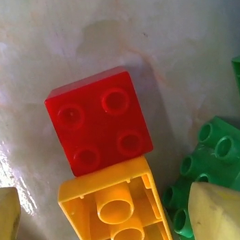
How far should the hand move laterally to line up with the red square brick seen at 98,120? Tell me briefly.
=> About 0.2 cm to the left.
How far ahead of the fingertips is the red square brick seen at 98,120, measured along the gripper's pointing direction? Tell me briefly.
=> Estimated 1.1 cm.
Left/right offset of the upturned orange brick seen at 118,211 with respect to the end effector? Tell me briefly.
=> About 0.5 cm to the right, I think.
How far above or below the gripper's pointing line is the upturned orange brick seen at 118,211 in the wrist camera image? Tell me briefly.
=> Shift 0.7 cm down to line up.
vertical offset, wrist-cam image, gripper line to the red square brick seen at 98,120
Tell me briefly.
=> That's 2.5 cm up, gripper frame.
